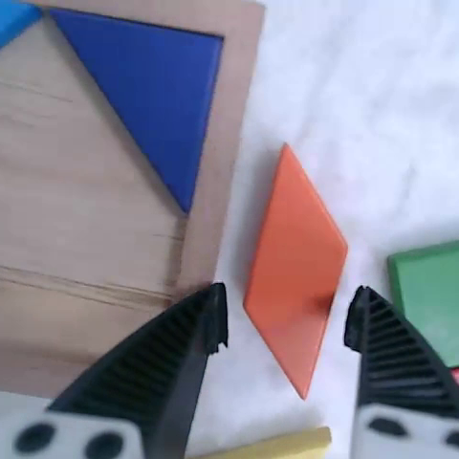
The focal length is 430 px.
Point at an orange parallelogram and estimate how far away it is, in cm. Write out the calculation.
Location: (301, 251)
Opposite edges: (254, 261), (337, 282)
Size in pixels = sqrt((337 - 254)^2 + (282 - 261)^2) = 86 px
Physical size: about 2.4 cm
Distance = focal length * physical size / size in pixels = 430 * 2.4 / 86 = 12.0 cm
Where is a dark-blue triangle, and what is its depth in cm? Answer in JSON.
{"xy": [155, 72], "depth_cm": 11.0}
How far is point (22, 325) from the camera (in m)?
0.13
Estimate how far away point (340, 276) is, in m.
0.12
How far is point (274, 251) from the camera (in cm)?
11.9
